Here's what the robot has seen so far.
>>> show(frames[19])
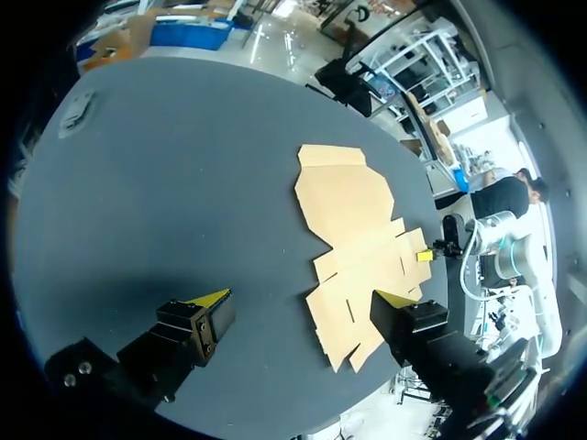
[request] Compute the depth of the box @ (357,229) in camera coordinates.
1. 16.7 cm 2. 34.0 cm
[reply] 2.
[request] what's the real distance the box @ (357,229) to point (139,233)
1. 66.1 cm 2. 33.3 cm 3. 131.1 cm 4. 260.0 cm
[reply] 2.
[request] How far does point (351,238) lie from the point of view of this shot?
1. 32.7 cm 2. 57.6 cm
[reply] 1.
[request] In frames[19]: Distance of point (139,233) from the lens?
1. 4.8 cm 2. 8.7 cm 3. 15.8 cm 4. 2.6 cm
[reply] 3.
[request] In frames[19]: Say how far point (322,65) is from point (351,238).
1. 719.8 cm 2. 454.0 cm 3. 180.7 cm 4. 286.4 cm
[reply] 4.
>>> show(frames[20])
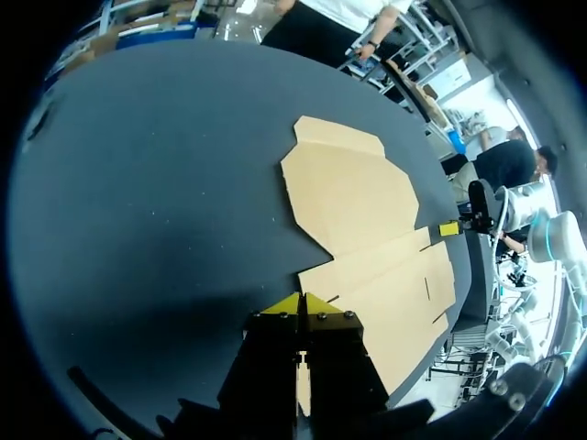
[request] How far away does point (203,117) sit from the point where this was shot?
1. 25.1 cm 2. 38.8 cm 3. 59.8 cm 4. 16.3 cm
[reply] 4.
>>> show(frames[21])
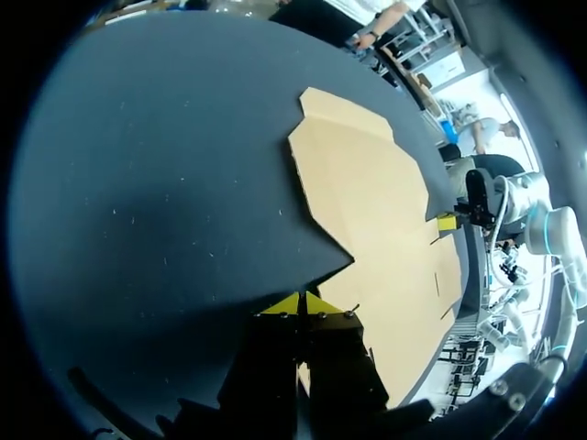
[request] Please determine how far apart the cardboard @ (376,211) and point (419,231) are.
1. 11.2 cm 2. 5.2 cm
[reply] 1.
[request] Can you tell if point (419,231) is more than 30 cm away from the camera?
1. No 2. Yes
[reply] 1.
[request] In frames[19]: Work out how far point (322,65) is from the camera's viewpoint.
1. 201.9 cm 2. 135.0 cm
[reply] 1.
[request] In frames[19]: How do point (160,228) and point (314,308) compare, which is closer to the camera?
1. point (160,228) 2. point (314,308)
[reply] 1.
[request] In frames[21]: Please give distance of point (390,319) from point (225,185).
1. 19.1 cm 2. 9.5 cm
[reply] 1.
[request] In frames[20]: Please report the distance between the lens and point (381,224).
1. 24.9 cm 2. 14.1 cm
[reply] 1.
